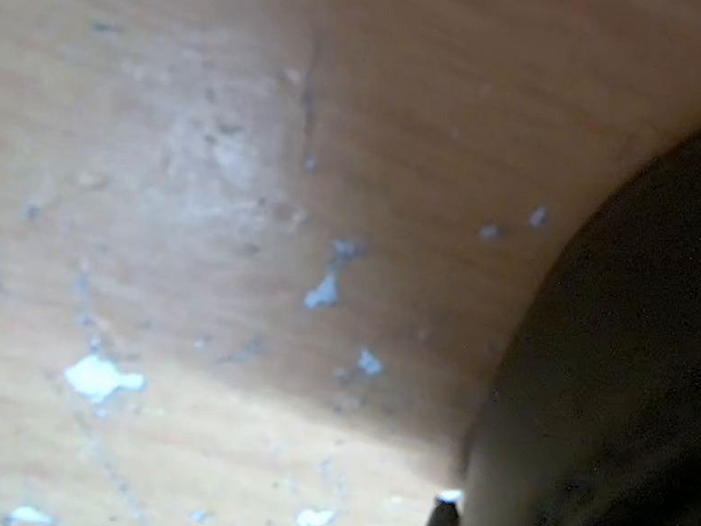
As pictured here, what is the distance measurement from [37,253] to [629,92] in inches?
2.90

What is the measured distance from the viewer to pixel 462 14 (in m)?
0.061

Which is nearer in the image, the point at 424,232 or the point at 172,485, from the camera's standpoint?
the point at 424,232

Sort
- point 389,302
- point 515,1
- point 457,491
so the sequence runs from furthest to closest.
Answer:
point 457,491
point 389,302
point 515,1

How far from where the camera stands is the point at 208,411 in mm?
100

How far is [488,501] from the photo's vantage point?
7.3 centimetres

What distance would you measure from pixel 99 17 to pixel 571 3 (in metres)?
0.048

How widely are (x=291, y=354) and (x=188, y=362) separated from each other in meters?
0.014

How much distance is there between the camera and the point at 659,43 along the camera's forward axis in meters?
0.060

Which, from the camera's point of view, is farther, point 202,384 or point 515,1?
point 202,384

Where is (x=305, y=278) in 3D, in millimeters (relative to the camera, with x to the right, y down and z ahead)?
(-5, 1, 84)

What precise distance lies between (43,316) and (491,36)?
67mm

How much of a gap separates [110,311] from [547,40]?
0.211 ft

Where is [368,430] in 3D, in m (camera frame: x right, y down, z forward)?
(0.004, 0.024, 0.101)

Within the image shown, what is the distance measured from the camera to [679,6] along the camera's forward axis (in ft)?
0.189

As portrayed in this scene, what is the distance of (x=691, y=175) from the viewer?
6.1cm

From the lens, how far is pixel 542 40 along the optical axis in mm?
62

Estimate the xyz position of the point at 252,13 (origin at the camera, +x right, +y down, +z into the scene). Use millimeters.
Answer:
(-9, -24, 64)

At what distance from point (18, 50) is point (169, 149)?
0.65 inches

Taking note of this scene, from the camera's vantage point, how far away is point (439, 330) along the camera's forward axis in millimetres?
88

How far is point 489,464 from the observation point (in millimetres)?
76

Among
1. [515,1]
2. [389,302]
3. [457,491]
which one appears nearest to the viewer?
[515,1]
